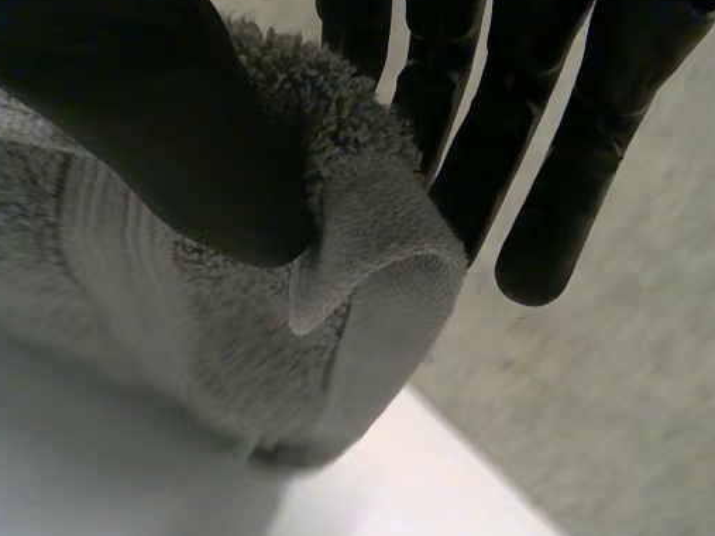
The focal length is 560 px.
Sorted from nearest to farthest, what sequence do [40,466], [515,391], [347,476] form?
[40,466], [347,476], [515,391]

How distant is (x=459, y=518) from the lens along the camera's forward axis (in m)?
0.52

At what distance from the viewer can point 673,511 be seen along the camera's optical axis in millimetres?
582

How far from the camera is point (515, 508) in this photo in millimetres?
606

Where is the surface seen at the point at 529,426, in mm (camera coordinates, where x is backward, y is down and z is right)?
(-627, 182, 197)

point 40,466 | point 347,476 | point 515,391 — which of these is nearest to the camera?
point 40,466

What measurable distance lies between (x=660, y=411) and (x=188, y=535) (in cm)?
49.0

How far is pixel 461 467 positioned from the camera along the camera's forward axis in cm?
59.9

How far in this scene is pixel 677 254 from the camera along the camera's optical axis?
554 millimetres

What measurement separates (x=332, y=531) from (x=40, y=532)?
0.20 metres

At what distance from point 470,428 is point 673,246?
297 mm

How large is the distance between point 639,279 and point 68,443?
1.743 feet

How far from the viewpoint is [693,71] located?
53.2cm

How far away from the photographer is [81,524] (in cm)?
29.3

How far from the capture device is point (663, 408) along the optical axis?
1.885 feet

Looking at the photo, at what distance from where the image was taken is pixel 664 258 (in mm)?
558

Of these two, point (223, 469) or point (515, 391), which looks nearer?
point (223, 469)

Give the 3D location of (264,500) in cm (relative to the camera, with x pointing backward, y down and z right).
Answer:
(-38.5, 16.3, -6.5)

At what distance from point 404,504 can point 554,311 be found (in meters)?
0.27

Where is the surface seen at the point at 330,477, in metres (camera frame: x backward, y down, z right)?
(-0.448, 0.171, -0.022)

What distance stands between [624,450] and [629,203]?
0.27 metres

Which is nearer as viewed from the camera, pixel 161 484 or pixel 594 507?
pixel 161 484

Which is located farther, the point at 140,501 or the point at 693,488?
the point at 693,488
